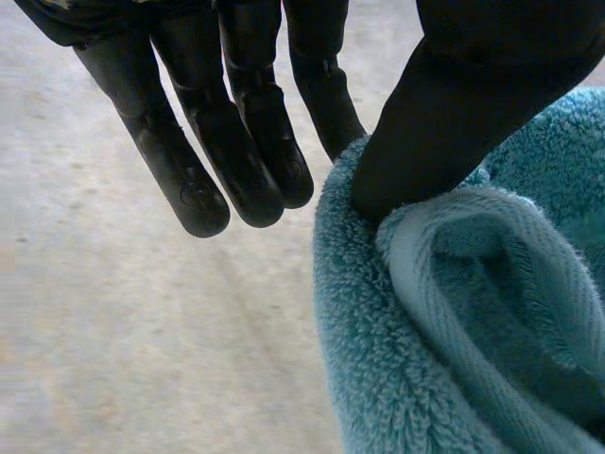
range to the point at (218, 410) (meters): 0.636
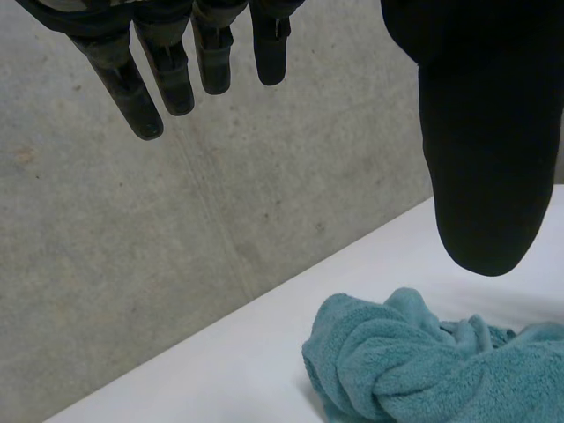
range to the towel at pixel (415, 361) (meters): 0.281
